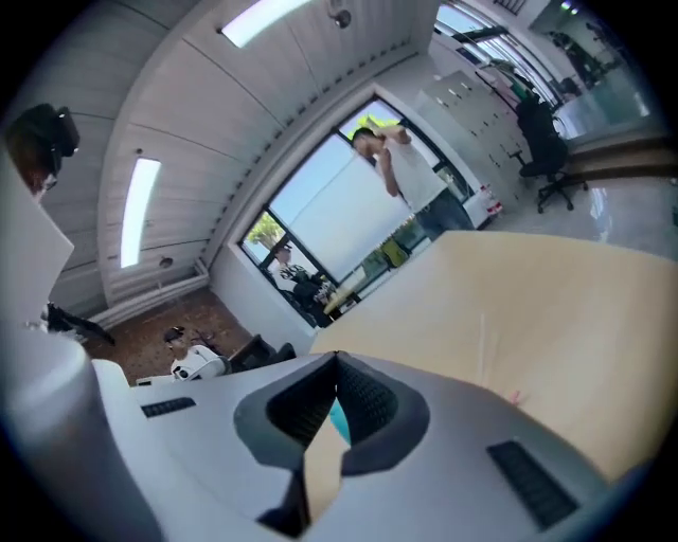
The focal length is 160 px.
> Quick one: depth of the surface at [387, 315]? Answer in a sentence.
The surface at [387, 315] lies at roughly 0.58 m from the camera.
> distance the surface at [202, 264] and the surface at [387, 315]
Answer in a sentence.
The real-world distance between the surface at [202, 264] and the surface at [387, 315] is approximately 3.53 m.
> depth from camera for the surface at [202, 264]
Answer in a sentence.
From the viewpoint of this photo, the surface at [202, 264] is 2.64 m away.
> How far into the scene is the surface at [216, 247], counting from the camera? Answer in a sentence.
The surface at [216, 247] lies at roughly 2.50 m from the camera.
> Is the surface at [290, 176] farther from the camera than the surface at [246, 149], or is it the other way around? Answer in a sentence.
Comparing how far the surface at [290, 176] and the surface at [246, 149] are from the camera, the farther is the surface at [290, 176].
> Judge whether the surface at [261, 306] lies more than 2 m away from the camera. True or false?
True.
